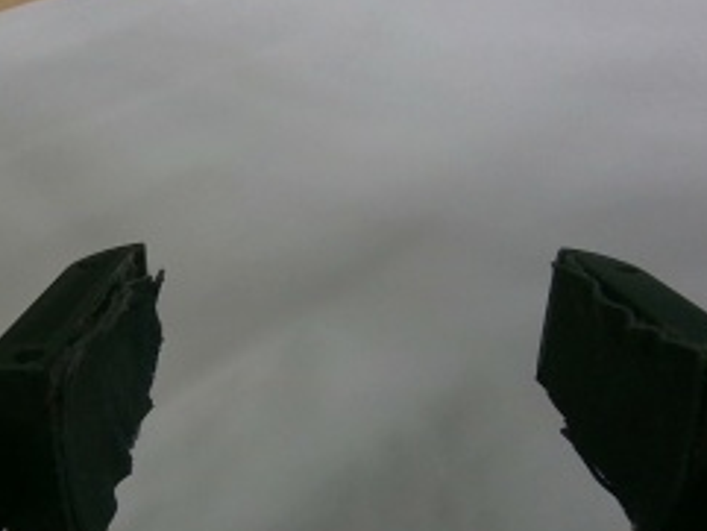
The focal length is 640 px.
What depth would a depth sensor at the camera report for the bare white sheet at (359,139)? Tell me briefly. The bare white sheet at (359,139) is at a depth of 29.2 centimeters.
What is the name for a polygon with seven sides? A heptagon
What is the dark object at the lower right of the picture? It is a gripper finger with a ragged edge.
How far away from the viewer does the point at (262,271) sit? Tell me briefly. The point at (262,271) has a depth from the camera of 22.9 centimeters.
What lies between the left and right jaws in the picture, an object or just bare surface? Just bare pale surface
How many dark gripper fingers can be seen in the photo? There are two dark gripper fingers.
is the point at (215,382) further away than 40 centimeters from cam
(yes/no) No.
